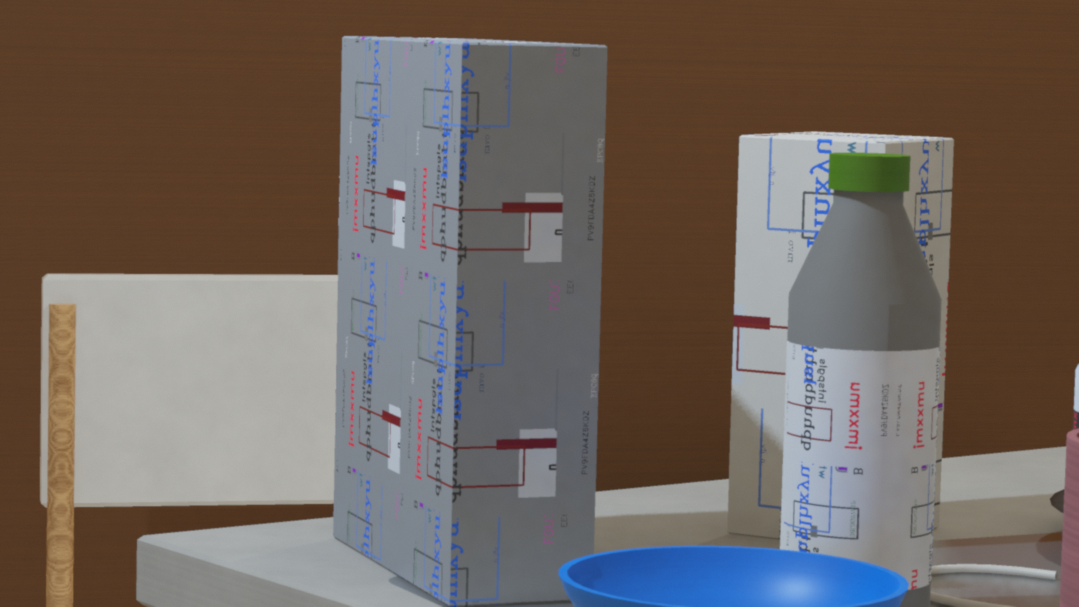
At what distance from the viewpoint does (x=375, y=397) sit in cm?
120.9

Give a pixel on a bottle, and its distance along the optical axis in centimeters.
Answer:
(864, 381), 109.0 centimeters

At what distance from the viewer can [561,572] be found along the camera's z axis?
1.041m

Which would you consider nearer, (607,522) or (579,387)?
(579,387)

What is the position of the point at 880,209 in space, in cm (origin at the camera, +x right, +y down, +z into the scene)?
(12.5, -3.5, 109.9)

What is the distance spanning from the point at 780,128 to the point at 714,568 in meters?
2.944

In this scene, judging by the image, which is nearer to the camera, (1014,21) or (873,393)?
(873,393)

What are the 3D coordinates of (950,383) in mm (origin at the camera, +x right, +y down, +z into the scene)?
(564, 109, 4102)

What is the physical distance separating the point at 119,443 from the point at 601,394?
0.996 metres

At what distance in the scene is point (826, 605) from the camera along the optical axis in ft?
3.523

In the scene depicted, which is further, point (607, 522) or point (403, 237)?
point (607, 522)

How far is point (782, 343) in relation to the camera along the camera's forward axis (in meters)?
1.282

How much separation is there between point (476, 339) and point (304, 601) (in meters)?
0.130

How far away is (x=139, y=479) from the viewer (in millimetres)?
3152

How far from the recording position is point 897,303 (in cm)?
108.8

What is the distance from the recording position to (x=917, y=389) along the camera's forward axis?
1.096 m

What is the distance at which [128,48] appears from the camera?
3.800 m

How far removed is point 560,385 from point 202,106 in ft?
9.016
